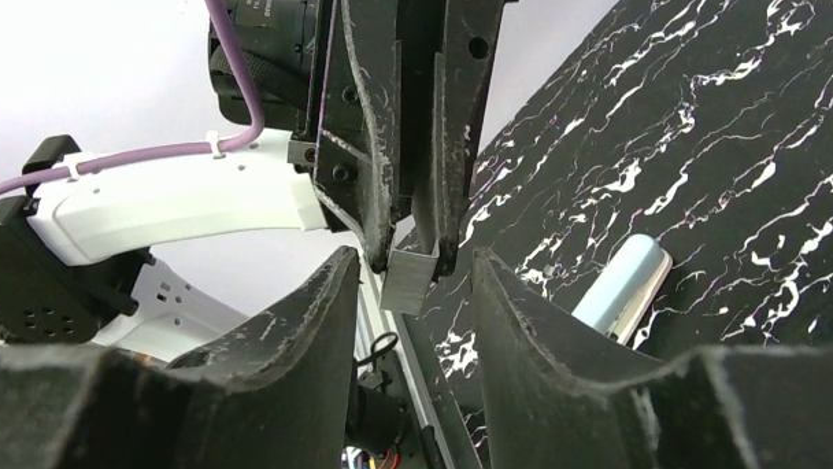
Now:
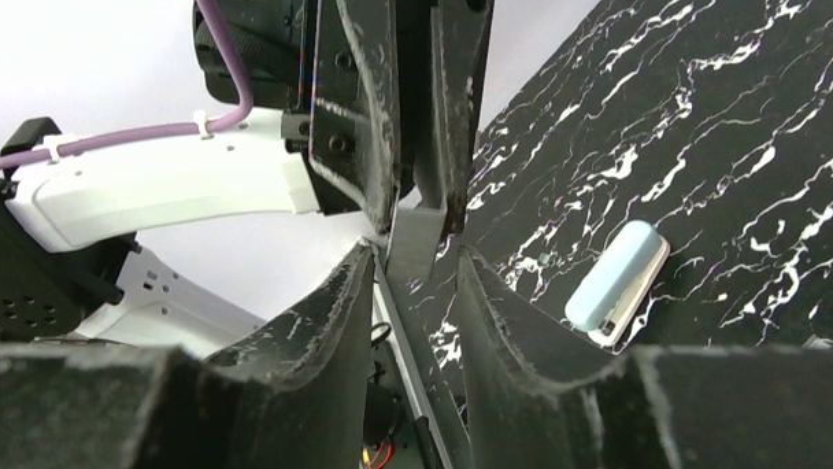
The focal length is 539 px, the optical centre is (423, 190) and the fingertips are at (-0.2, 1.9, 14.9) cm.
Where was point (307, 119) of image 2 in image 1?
[313, 147]
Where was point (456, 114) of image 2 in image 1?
[453, 160]
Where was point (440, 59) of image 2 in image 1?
[441, 105]
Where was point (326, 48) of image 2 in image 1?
[334, 83]
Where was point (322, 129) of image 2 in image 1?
[327, 160]
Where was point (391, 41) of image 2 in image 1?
[395, 85]
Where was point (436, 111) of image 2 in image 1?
[434, 157]
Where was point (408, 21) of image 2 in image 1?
[415, 56]
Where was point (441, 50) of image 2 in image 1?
[443, 95]
